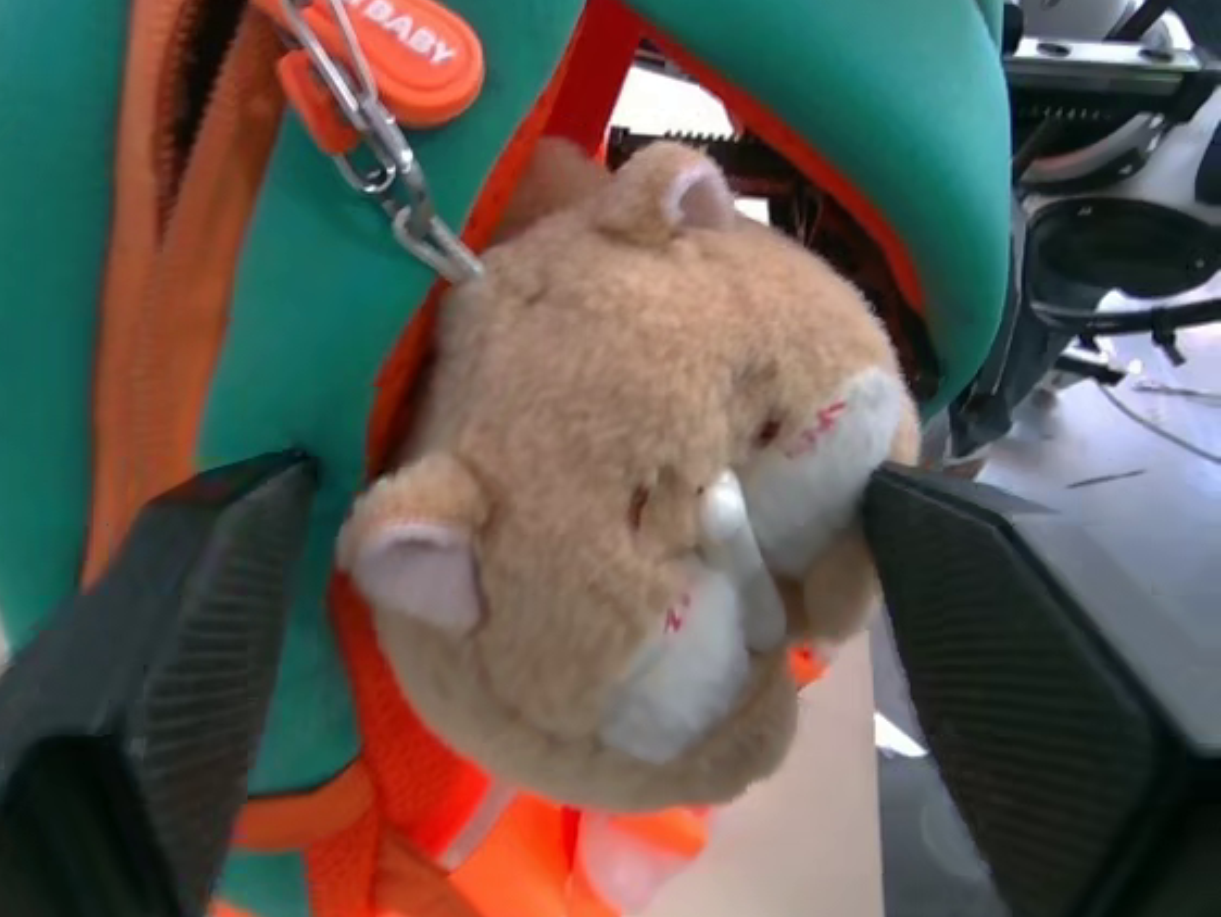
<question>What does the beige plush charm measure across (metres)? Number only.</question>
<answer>0.061</answer>
